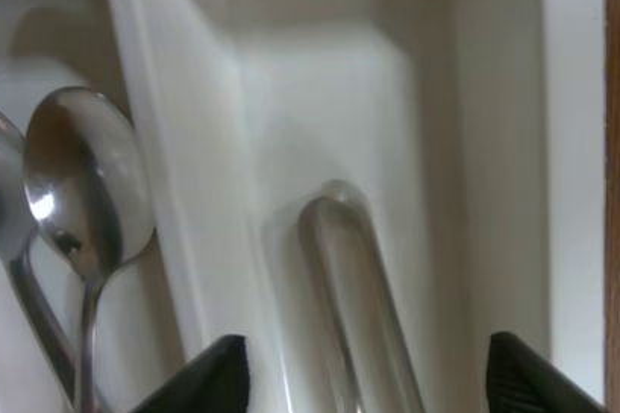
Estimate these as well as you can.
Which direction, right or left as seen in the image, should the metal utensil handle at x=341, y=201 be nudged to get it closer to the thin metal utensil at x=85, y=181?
left

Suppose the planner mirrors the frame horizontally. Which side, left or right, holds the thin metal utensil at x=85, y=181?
right

